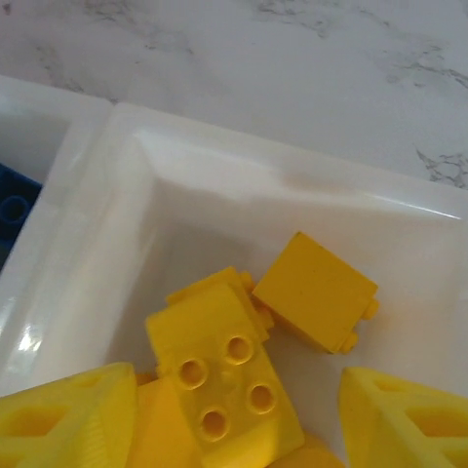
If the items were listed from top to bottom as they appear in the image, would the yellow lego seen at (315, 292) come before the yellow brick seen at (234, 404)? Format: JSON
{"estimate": "yes"}
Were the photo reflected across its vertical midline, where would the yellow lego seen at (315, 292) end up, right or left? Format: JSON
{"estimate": "left"}
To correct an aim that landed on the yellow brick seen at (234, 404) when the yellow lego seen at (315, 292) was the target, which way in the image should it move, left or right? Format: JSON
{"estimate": "right"}
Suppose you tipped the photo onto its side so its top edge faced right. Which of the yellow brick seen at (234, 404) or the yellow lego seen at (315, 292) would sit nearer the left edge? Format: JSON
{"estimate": "the yellow brick"}
